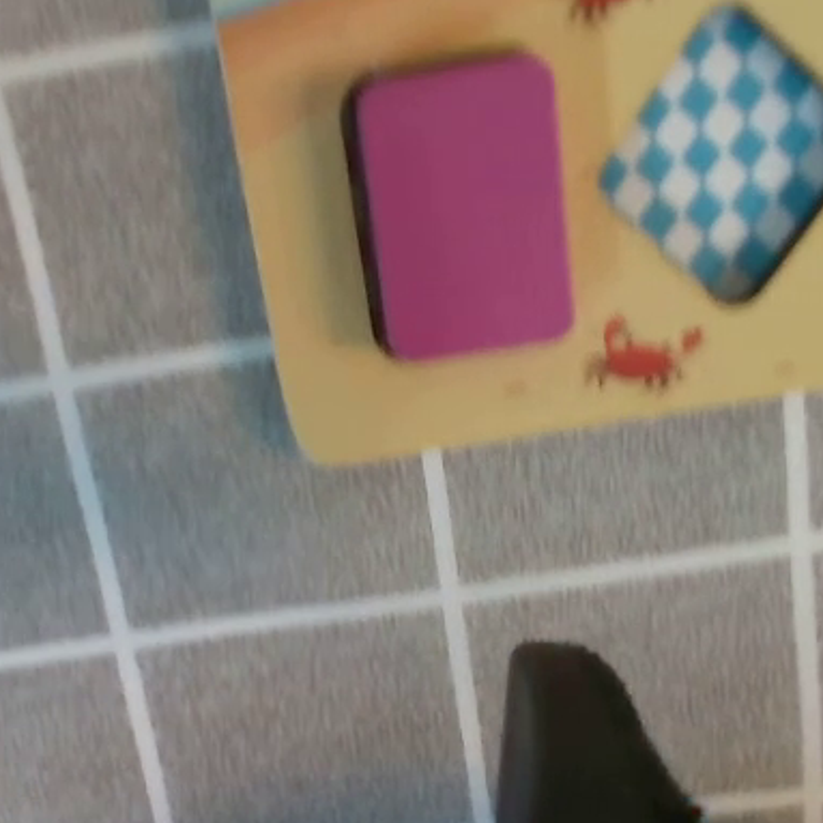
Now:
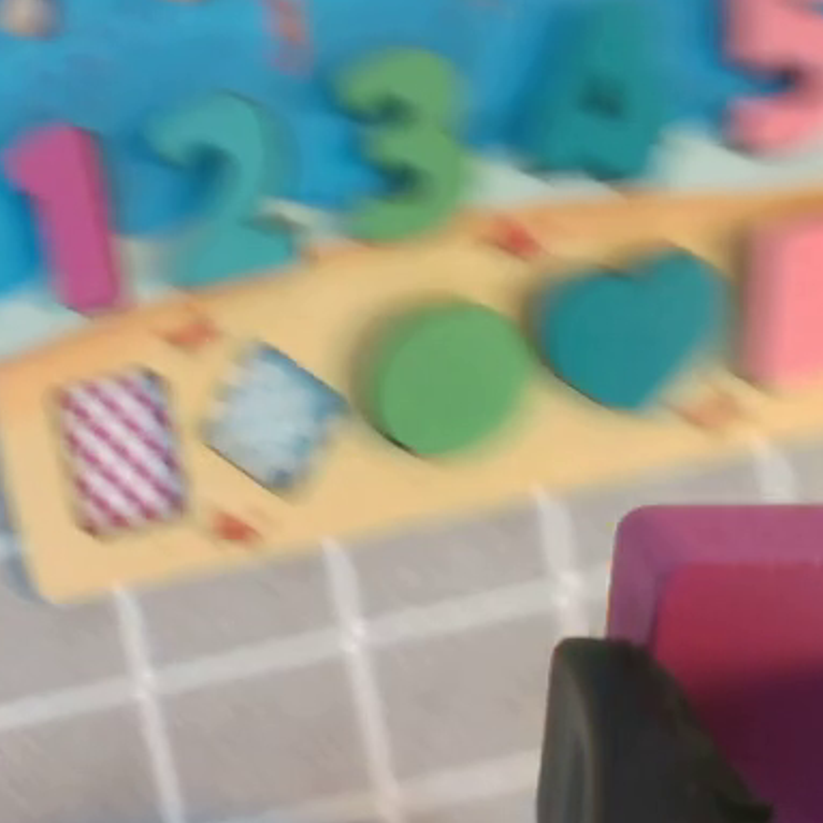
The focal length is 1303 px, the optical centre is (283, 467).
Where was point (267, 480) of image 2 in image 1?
[705, 270]
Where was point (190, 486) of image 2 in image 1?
[573, 280]
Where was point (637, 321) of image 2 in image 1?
out of view
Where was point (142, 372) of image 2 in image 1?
[505, 65]
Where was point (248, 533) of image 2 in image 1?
[653, 368]
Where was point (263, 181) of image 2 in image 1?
out of view
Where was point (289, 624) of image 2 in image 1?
[687, 512]
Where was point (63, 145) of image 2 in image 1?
out of view
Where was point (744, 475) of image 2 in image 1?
out of view
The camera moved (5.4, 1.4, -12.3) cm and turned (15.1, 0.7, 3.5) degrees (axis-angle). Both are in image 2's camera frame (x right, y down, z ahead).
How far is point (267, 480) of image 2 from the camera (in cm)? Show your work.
Same point in image 1: (705, 270)
Lens distortion: small
Without the rotation = (705, 270) rotated by (-15.1, -0.7, -3.5) degrees = (682, 591)
Shift in x = 682 - 267 = 415 px
Pixels from centre = 682 - 283 = 399 px
Depth = (focal length · move right - pixels from centre · move ahead) / shift = (1303 · 5.4 - 399 · (-12.3)) / 415 = (7036.2 - (-4907.7)) / 415 = 11943.9 / 415 = 28.8 cm
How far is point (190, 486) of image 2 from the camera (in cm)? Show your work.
Same point in image 1: (573, 280)
Lens distortion: small
Without the rotation = (573, 280) rotated by (-15.1, -0.7, -3.5) degrees = (554, 608)
Shift in x = 554 - 190 = 364 px
Pixels from centre = 554 - 283 = 271 px
Depth = (focal length · move right - pixels from centre · move ahead) / shift = (1303 · 5.4 - 271 · (-12.3)) / 364 = (7036.2 - (-3333.3)) / 364 = 10369.5 / 364 = 28.5 cm
